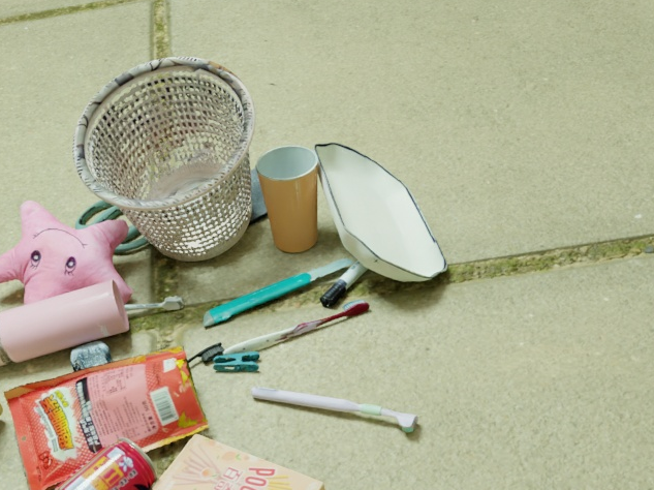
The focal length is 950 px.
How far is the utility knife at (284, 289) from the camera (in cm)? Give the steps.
Edges: (203, 321), (352, 260)
True span parallel to the image plane ~ 20.1 cm
Span in pixels = sqrt((352 - 203)**2 + (321 - 260)**2) = 161 px
Distance = focal length * true span / span in pixels = 950 * 20.1 / 161 = 118.6 cm
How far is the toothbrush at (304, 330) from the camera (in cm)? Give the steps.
Edges: (228, 354), (369, 304)
True span parallel to the image plane ~ 17.8 cm
Span in pixels = sqrt((369 - 228)**2 + (354 - 304)**2) = 150 px
Distance = focal length * true span / span in pixels = 950 * 17.8 / 150 = 112.7 cm
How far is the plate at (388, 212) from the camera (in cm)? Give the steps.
Edges: (335, 143), (409, 281)
True span parallel to the image plane ~ 19.9 cm
Span in pixels = sqrt((409 - 335)**2 + (281 - 143)**2) = 157 px
Distance = focal length * true span / span in pixels = 950 * 19.9 / 157 = 120.4 cm
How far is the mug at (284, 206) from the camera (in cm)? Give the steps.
Edges: (287, 145), (287, 253)
True span parallel to the image plane ~ 13.9 cm
Span in pixels = 253 - 145 = 108 px
Distance = focal length * true span / span in pixels = 950 * 13.9 / 108 = 122.3 cm
